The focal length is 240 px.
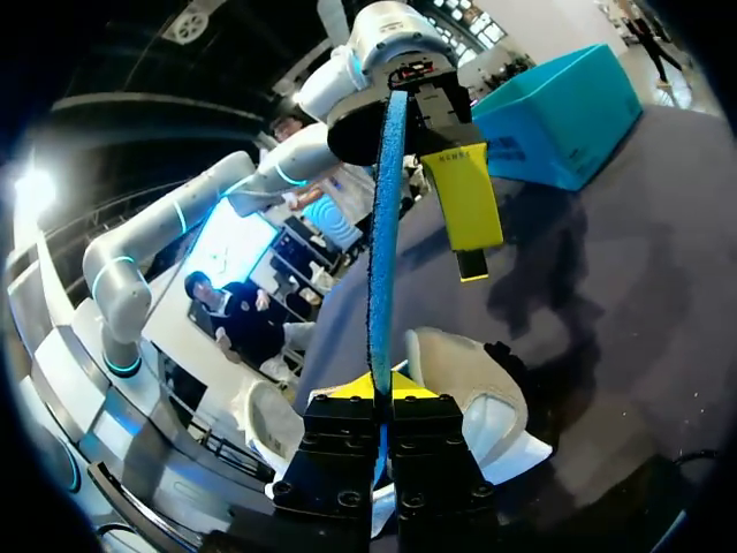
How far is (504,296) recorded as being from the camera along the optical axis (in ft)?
0.782

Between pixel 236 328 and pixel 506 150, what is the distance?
6.195 ft

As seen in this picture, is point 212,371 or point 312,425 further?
point 212,371

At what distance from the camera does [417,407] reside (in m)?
0.078

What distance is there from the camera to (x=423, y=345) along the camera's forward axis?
11.5cm

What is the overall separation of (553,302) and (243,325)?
1.901 meters

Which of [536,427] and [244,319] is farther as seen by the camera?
[244,319]

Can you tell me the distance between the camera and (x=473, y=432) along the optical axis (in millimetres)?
98

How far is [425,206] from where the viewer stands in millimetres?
692

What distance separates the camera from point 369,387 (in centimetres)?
9.5

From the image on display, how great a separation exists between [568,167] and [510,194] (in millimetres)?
145

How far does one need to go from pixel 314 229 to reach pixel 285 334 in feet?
10.977

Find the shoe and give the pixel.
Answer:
(466,398)

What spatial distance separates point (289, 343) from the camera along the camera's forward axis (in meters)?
1.804

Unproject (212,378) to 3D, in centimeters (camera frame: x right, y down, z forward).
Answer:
(-214.1, 118.1, 228.3)

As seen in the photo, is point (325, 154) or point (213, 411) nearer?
point (325, 154)

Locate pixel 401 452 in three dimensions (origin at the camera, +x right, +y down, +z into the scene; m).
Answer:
(0.005, 0.051, 0.060)

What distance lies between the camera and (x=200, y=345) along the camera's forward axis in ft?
7.795

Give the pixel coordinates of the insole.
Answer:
(386, 220)
